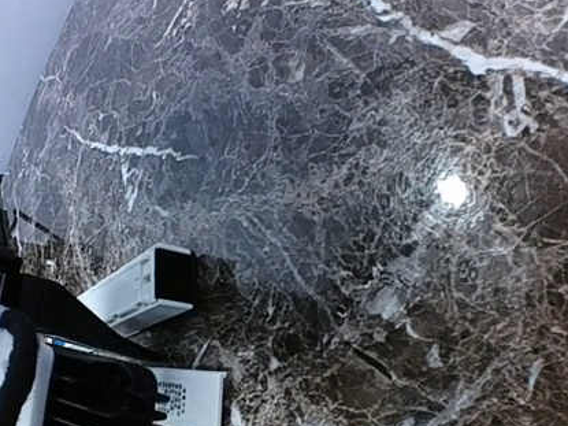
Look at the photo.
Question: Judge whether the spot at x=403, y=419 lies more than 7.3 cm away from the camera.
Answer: Yes.

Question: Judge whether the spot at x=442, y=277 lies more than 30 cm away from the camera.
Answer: No.

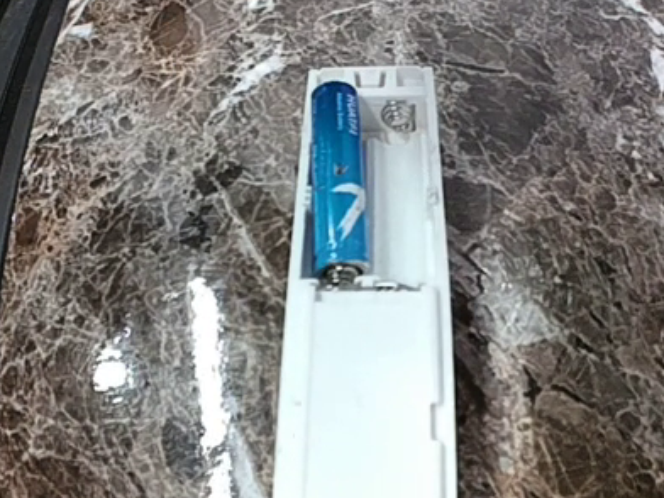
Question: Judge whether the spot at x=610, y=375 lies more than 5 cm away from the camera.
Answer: Yes.

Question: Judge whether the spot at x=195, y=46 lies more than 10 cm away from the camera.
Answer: Yes.

